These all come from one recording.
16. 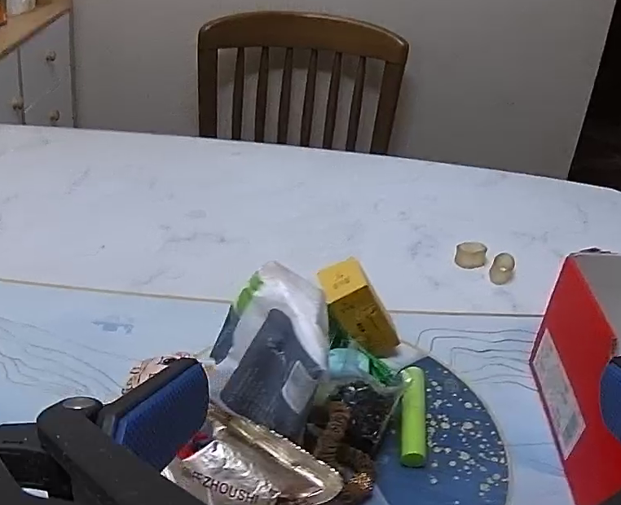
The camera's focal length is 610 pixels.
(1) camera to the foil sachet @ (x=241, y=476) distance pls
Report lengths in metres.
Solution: About 0.327 meters from the camera.
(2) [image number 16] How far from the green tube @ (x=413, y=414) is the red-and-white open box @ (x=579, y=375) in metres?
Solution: Approximately 0.117 meters.
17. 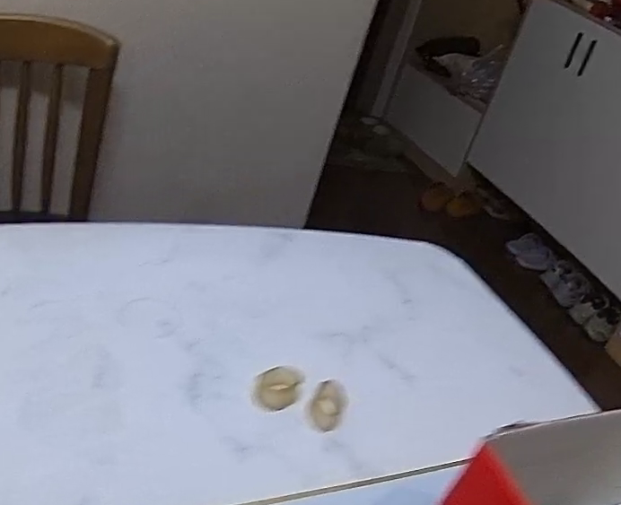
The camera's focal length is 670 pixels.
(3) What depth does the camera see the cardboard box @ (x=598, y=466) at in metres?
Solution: It's about 0.385 meters away.
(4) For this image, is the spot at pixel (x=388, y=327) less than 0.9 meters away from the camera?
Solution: yes
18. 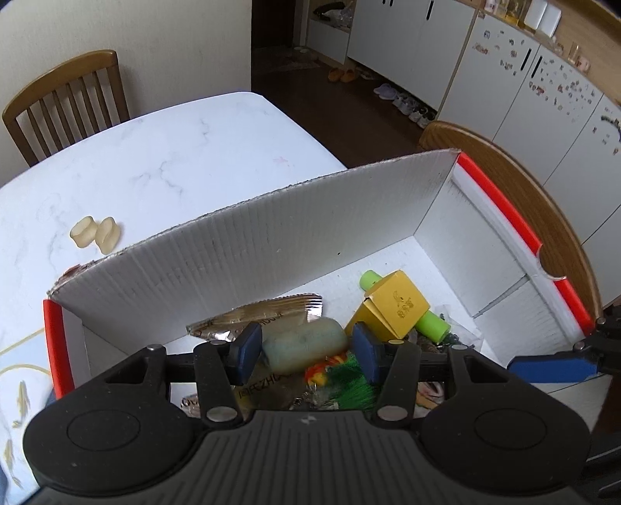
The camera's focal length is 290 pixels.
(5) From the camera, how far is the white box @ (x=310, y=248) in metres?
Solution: Depth: 0.198 meters.
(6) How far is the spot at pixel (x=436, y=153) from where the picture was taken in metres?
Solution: Somewhere near 0.178 meters.
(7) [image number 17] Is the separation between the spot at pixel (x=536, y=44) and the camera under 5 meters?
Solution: yes
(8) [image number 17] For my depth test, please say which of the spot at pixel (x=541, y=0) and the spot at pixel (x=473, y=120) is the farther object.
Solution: Looks like the spot at pixel (x=473, y=120).
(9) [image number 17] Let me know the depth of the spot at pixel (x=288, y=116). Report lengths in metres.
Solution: Somewhere near 1.392 meters.
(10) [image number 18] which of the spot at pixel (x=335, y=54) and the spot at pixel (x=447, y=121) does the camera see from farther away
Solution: The spot at pixel (x=335, y=54) is further.
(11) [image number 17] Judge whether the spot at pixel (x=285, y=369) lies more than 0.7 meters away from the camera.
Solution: no
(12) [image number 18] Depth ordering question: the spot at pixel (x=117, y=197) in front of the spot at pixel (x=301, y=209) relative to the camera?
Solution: no
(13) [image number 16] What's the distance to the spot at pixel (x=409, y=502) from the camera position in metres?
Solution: 0.363 meters from the camera.
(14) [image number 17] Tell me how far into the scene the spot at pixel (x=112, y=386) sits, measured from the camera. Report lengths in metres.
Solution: The camera is 0.413 meters from the spot at pixel (x=112, y=386).
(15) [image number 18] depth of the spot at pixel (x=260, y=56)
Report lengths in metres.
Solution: 2.148 meters or so.
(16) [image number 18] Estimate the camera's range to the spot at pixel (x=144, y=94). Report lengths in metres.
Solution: 0.841 meters from the camera.
